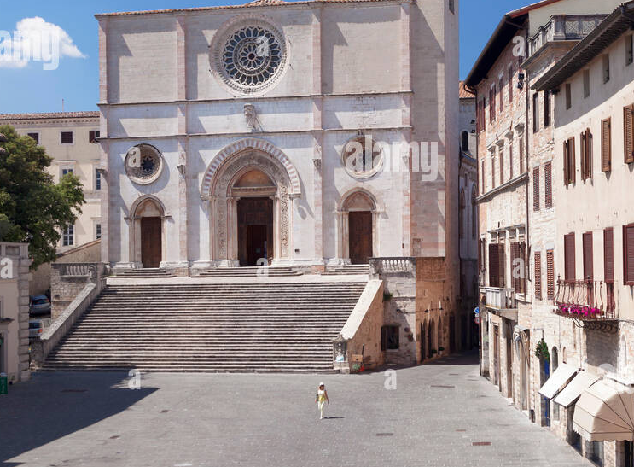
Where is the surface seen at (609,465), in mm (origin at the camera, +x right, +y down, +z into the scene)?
(6753, 5363, 22968)

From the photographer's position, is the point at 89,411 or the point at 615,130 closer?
the point at 615,130

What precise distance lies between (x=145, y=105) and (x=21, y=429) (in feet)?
96.6

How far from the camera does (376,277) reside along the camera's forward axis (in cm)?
4815

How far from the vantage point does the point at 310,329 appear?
1744 inches

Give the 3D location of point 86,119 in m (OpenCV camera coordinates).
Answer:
(-17.94, -8.96, 79.79)

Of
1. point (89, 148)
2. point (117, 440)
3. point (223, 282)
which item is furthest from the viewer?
point (89, 148)

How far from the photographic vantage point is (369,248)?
54686mm

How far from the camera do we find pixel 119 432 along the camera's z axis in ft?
94.8

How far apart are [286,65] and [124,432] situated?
3020 centimetres

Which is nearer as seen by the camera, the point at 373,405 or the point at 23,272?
the point at 373,405

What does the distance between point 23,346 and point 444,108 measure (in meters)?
25.0

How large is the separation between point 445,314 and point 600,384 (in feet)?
101

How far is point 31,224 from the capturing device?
5479 cm

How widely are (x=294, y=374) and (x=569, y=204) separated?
54.5ft

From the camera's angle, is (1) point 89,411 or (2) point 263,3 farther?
(2) point 263,3

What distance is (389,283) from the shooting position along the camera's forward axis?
48.0m

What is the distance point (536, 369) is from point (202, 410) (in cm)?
1065

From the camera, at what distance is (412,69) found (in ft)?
176

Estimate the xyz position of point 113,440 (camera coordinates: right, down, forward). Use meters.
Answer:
(-5.47, 5.55, 27.77)

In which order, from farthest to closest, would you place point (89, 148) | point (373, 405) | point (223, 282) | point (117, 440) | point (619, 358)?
1. point (89, 148)
2. point (223, 282)
3. point (373, 405)
4. point (117, 440)
5. point (619, 358)

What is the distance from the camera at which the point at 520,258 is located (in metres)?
36.0

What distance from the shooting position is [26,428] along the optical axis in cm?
2998
